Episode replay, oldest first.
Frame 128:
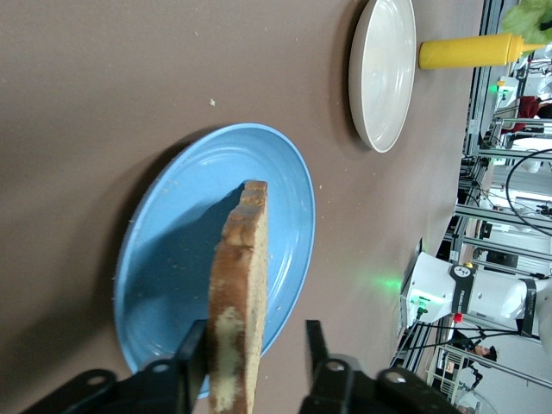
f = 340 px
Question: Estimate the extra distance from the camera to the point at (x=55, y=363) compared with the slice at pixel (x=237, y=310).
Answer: Approximately 3.9 cm.

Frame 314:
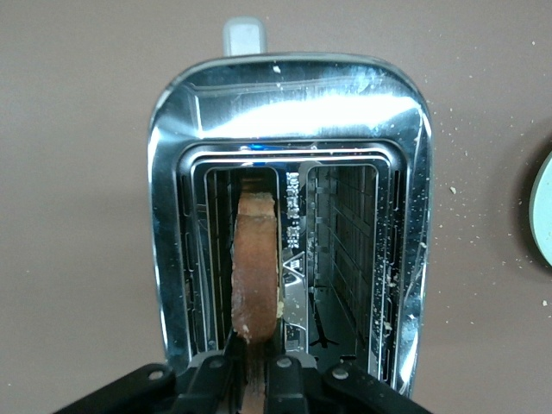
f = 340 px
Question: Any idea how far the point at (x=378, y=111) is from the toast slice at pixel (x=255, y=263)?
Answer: Approximately 9.4 cm.

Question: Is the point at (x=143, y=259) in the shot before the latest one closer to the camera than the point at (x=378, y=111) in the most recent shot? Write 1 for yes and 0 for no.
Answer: 0

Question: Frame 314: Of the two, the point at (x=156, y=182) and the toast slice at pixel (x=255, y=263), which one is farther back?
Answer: The point at (x=156, y=182).

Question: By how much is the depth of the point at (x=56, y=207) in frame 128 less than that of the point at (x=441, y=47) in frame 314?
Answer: 16.5 cm.

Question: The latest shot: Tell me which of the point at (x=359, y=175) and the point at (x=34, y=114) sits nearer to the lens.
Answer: The point at (x=359, y=175).

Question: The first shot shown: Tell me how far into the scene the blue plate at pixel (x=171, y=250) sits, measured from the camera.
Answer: Approximately 22.2 cm.

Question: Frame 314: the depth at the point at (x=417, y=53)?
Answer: Approximately 33.0 cm.

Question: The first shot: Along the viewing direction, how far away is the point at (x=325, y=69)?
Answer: Approximately 34.9 cm.

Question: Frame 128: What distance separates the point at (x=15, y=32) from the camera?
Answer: Approximately 14.0 cm.

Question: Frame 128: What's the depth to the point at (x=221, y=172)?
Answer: Approximately 24.6 cm.

